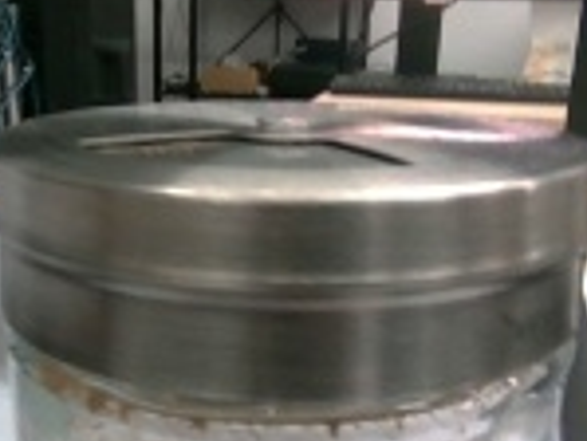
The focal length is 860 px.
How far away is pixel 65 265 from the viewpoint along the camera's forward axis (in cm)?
5.9

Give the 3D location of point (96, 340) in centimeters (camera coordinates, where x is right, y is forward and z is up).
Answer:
(-1.4, 6.0, -0.9)

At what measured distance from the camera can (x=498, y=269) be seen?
59 mm

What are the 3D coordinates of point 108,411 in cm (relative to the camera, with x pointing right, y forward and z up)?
(-1.4, 6.2, -1.4)

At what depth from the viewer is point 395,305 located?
56mm

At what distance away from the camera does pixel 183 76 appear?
331.7 centimetres

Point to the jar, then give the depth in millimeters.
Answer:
(289, 261), 54 millimeters

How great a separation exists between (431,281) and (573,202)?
14 millimetres

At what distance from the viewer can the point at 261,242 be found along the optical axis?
5.4cm

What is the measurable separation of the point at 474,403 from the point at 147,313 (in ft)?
0.081

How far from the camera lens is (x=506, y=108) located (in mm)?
1275

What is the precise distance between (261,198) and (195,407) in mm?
16

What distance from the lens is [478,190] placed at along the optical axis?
0.057m

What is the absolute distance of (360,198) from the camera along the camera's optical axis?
0.178 feet

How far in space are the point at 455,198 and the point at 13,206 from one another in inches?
1.24
